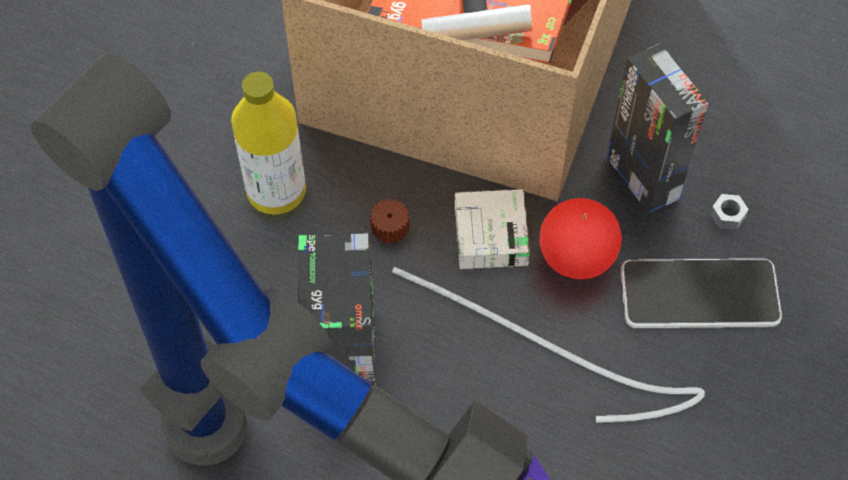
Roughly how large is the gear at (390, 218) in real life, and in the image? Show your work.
True span: about 4.5 cm
Edge pixels: (390, 199), (390, 241)
Span in the image = 241 - 199 = 42 px
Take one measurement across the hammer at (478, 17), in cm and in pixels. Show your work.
True span: about 10.9 cm
Edge pixels: (422, 25), (529, 11)
Span in the image = sqrt((529 - 422)^2 + (25 - 11)^2) = 108 px
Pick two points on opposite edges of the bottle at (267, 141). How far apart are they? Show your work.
True span: about 6.1 cm
Edge pixels: (237, 147), (298, 137)
Span in the image = sqrt((298 - 237)^2 + (147 - 137)^2) = 62 px
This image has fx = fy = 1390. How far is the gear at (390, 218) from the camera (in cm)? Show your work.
Distance = focal length * true span / span in the image = 1390 * 4.5 / 42 = 148.9 cm
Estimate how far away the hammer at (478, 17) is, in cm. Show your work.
Distance = focal length * true span / span in the image = 1390 * 10.9 / 108 = 140.3 cm
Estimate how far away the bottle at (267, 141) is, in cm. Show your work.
Distance = focal length * true span / span in the image = 1390 * 6.1 / 62 = 136.8 cm
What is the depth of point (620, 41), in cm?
159.3
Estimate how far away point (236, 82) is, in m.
1.565
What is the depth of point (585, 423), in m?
1.360
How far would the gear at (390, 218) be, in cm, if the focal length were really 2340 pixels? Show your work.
Distance = focal length * true span / span in the image = 2340 * 4.5 / 42 = 250.7 cm
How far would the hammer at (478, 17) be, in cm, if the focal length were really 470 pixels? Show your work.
Distance = focal length * true span / span in the image = 470 * 10.9 / 108 = 47.4 cm
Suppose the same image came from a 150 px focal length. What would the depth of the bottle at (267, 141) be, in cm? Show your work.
Distance = focal length * true span / span in the image = 150 * 6.1 / 62 = 14.8 cm
